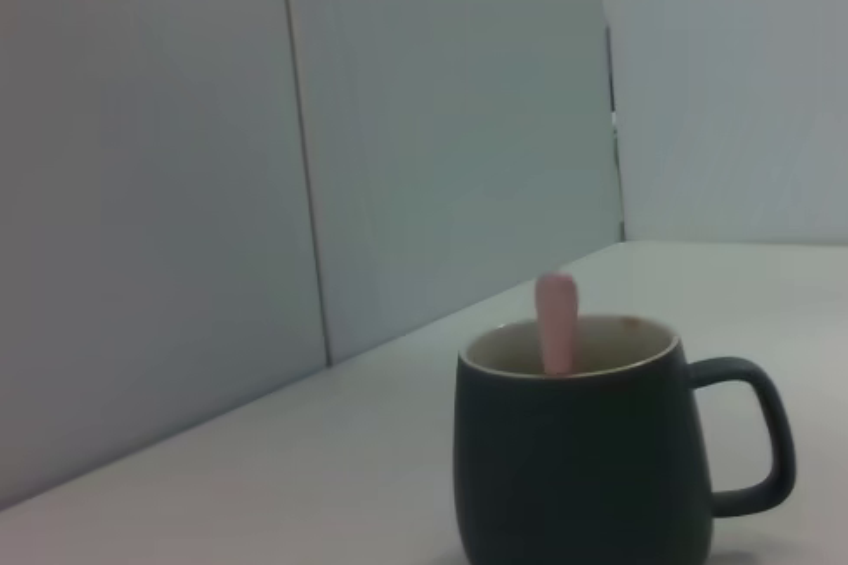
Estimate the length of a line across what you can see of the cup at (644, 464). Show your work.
Real size ≈ 12.1 cm
Edge pixels: (455, 464), (795, 464)
Size in the image = 795 − 455 = 340 px
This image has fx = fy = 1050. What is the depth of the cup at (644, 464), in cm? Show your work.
Depth = focal length × real size / size in the image = 1050 × 12.1 / 340 = 37.4 cm
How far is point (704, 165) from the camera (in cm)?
92.6
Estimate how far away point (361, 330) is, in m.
0.707
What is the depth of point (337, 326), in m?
0.688
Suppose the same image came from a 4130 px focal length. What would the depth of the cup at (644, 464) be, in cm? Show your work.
Depth = focal length × real size / size in the image = 4130 × 12.1 / 340 = 147.0 cm
